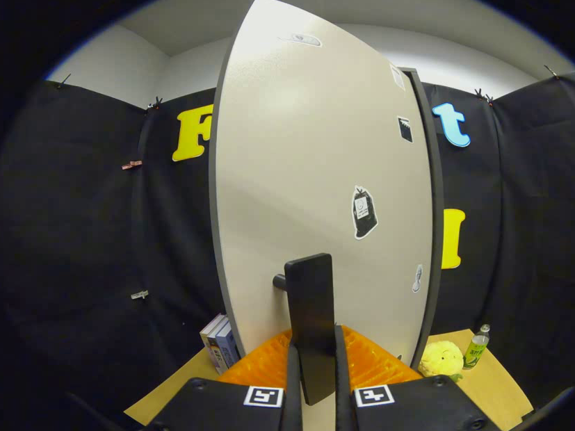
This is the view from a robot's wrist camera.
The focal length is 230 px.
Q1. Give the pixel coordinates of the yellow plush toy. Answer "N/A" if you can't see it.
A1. (442,359)

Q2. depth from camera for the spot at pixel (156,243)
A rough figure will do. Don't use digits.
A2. Eighty-three centimetres

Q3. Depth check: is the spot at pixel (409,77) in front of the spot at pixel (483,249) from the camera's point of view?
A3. Yes

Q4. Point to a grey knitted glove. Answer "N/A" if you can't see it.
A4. N/A

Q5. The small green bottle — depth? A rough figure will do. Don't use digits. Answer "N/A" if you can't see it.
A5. Thirty-six centimetres

